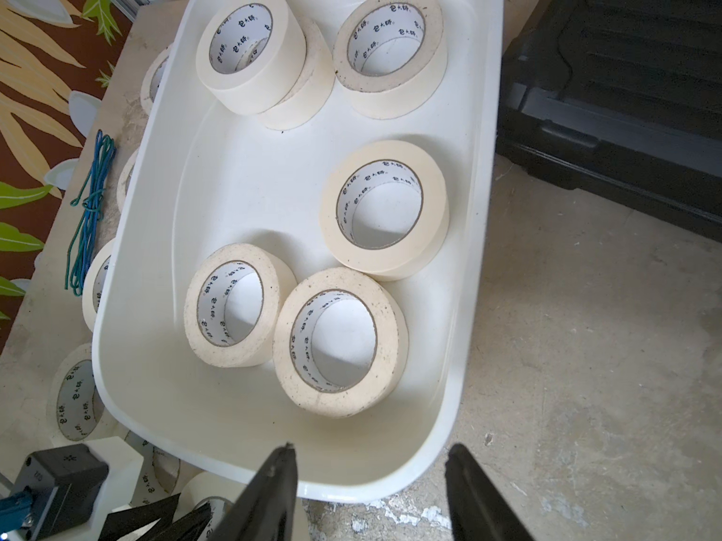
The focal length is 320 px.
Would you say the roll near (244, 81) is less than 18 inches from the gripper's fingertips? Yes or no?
yes
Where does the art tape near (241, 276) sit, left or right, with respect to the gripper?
Left.
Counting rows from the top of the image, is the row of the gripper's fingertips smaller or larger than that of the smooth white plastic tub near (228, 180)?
The row number is larger for the gripper's fingertips.
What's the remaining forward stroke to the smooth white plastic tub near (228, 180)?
About 13.3 inches.
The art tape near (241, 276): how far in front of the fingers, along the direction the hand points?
Something like 10.1 inches.
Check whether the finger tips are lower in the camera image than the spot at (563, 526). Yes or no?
No.
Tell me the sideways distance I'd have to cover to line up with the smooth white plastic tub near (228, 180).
About 6.8 inches to the left.
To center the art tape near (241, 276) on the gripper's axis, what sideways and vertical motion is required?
The gripper should go 5.6 inches to the left and 2.6 inches down.
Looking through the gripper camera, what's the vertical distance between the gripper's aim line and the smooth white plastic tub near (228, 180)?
Move 0.7 inches up.
